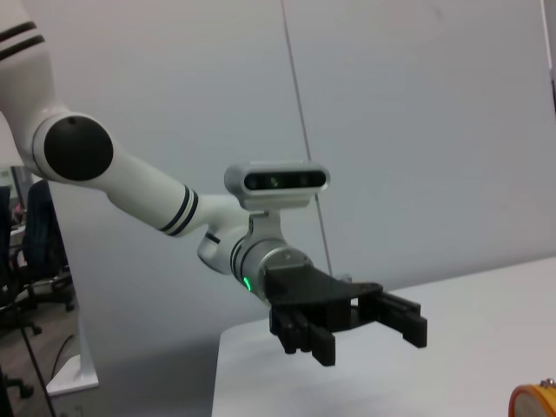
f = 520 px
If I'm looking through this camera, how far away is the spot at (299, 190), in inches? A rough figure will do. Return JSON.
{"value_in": 19}
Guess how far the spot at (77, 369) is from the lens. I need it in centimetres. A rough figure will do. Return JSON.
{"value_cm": 139}
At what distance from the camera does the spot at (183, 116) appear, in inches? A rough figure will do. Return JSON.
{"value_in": 32}
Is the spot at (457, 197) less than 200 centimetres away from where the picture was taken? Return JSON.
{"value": true}
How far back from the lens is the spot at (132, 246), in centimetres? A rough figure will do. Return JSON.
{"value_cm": 84}
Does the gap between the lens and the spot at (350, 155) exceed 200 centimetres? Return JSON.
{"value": false}
